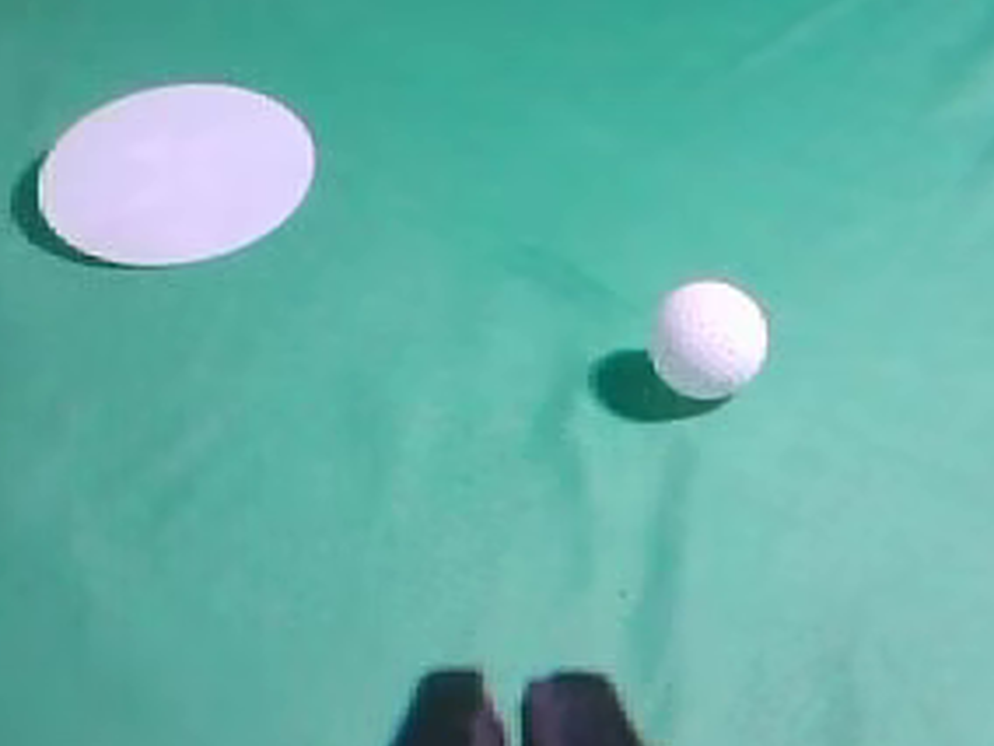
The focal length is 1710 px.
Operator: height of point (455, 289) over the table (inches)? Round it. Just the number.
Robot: 0
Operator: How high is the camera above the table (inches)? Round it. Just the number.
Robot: 16
